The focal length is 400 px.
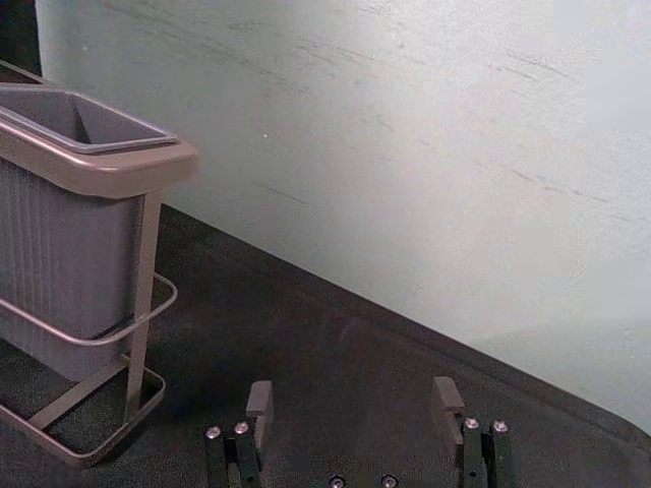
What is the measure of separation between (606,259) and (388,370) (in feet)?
1.545

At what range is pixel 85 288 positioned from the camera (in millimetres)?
167

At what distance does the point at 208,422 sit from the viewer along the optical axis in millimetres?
246

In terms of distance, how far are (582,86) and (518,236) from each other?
22.7 centimetres

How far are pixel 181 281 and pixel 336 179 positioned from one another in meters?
0.396

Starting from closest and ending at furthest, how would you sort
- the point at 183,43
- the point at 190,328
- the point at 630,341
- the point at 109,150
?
1. the point at 109,150
2. the point at 190,328
3. the point at 630,341
4. the point at 183,43

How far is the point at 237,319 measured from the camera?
0.337 metres

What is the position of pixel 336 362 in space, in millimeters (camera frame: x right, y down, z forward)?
(9, 95, 325)

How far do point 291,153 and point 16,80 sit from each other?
52.9 centimetres

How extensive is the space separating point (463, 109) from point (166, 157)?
54.3 centimetres

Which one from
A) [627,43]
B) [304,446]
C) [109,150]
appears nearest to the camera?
[109,150]

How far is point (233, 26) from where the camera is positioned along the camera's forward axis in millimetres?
661

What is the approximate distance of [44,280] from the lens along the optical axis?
169 mm

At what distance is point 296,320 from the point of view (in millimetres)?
356

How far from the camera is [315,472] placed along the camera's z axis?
24.0 cm

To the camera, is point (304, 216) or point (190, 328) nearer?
point (190, 328)

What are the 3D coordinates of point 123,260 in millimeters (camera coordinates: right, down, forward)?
(-89, 7, 175)

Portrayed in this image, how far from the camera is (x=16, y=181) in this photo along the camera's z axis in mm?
153

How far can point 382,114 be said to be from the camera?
63.6cm

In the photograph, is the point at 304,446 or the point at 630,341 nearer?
the point at 304,446

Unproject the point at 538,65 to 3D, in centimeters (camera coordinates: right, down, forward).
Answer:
(29.5, -24.8, 54.7)

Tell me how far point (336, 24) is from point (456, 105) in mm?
221
